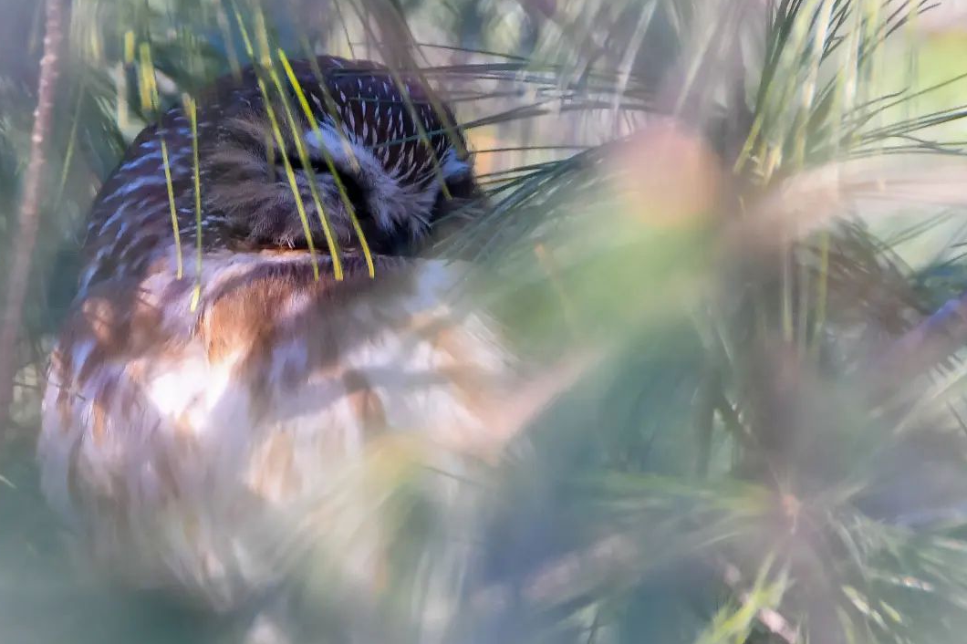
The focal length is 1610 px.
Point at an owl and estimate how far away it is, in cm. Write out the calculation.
Pixel: (270, 337)
Endpoints: (183, 597), (364, 65)
Size in the image = √((364 - 183)² + (597 - 65)²) = 562 px
Actual size ≈ 12.3 cm
Depth = focal length · actual size / size in the image = 1610 · 12.3 / 562 = 35.2 cm
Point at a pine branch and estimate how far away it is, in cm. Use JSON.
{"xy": [7, 332], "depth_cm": 29.5}
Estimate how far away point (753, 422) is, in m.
0.266
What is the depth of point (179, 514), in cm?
35.3
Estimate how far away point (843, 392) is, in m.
0.266
